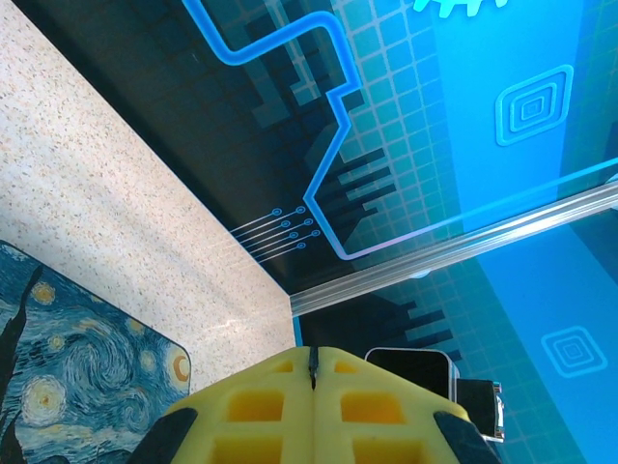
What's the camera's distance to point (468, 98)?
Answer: 56.2 centimetres.
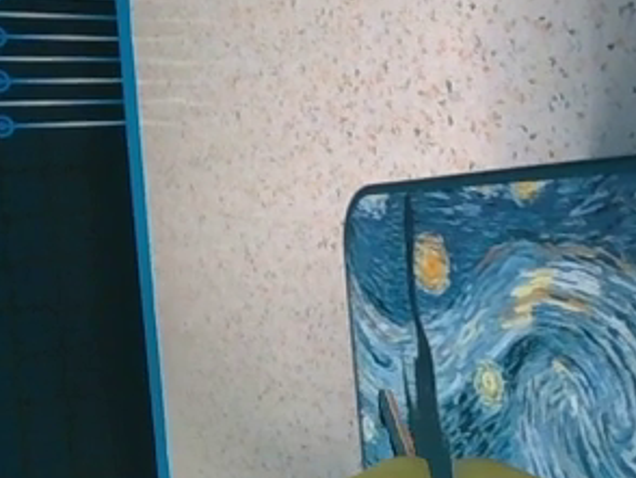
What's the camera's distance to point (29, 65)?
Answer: 72.6 centimetres.
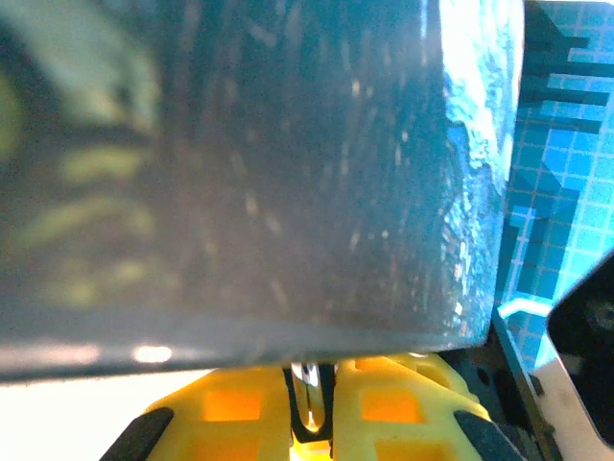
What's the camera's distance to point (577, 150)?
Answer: 57.4 centimetres.
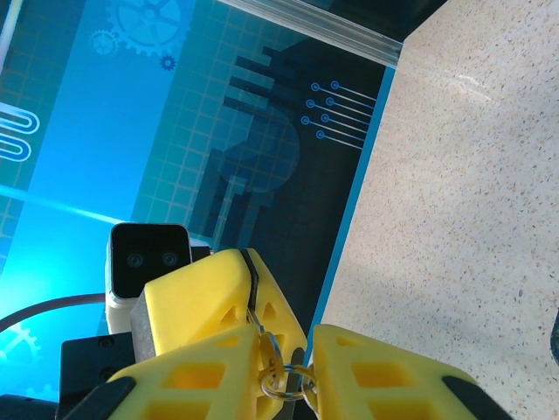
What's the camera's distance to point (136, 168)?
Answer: 66.4 centimetres.
